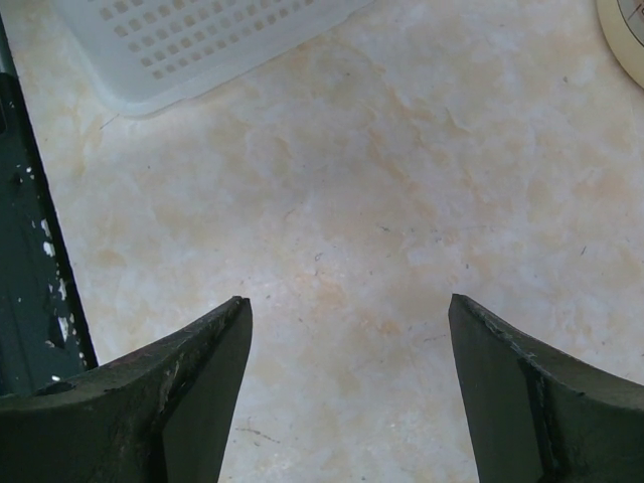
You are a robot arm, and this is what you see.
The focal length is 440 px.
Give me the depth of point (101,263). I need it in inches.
Its depth is about 13.3 in.
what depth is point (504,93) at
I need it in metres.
That's 0.316 m.
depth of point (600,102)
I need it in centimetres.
Approximately 30.6 cm.
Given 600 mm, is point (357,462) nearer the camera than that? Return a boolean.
true
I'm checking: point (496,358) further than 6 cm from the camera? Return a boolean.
true
